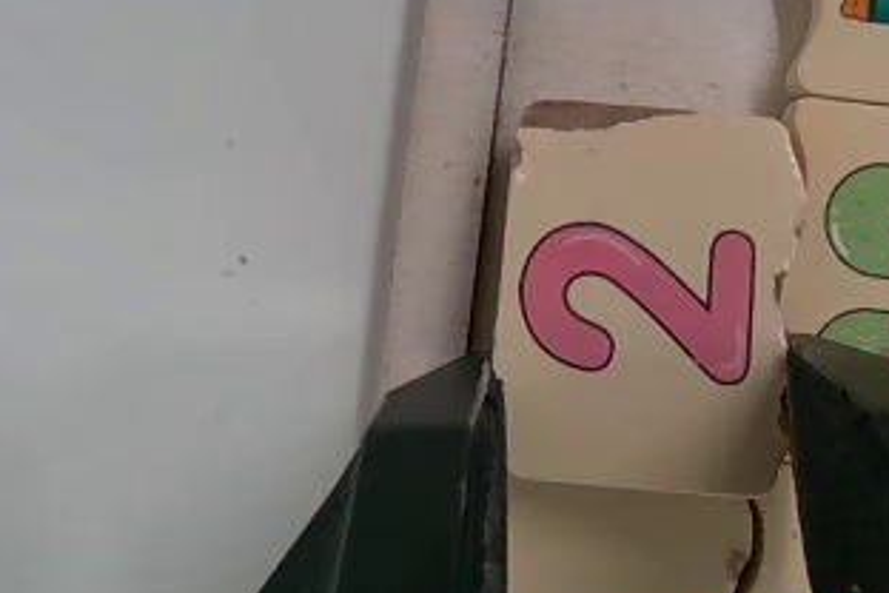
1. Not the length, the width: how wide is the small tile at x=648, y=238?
About 2.4cm across.
